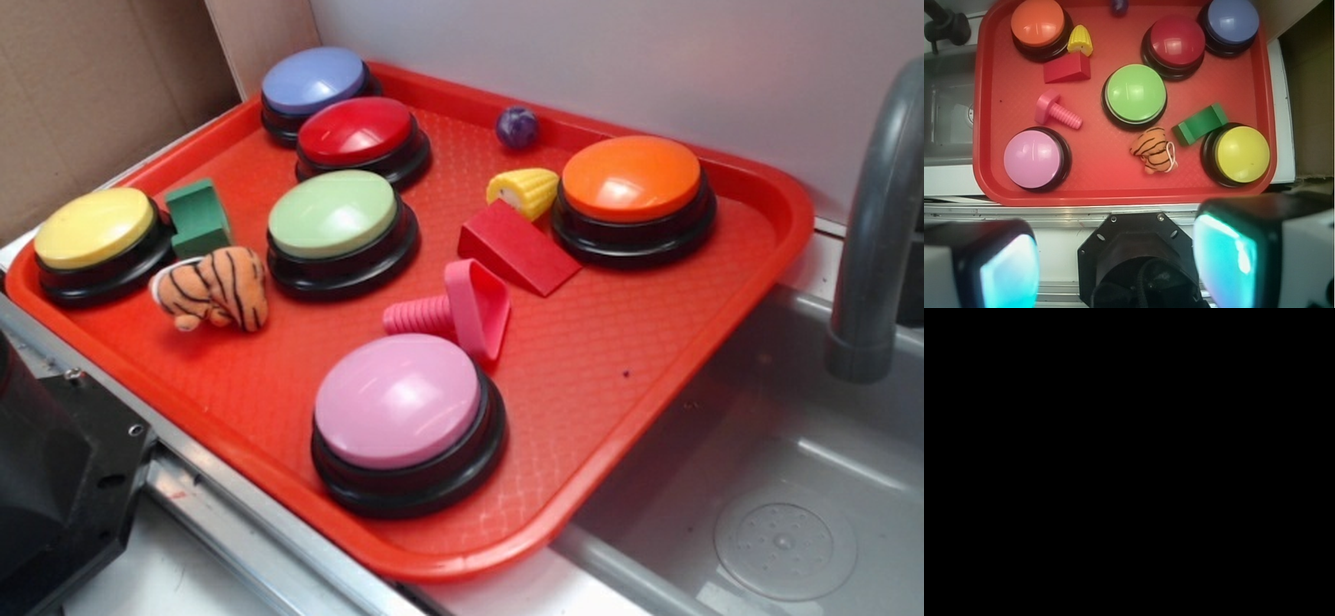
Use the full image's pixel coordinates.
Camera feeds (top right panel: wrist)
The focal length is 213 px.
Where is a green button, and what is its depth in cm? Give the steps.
Position in the image: (1135, 94)
Edges: (1112, 74), (1159, 115)
Apparent size = sqrt((1159 - 1112)**2 + (115 - 74)**2) = 62 px
Real size ~ 7.7 cm
Depth = focal length * real size / apparent size = 213 * 7.7 / 62 = 26.5 cm
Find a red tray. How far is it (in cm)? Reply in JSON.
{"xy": [1103, 179], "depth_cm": 28.3}
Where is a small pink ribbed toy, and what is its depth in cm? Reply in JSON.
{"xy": [1055, 111], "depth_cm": 26.2}
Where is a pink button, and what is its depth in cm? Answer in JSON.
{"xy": [1034, 159], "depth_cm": 25.2}
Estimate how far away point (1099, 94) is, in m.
0.289
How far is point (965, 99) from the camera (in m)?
0.291
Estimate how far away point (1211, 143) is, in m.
0.268
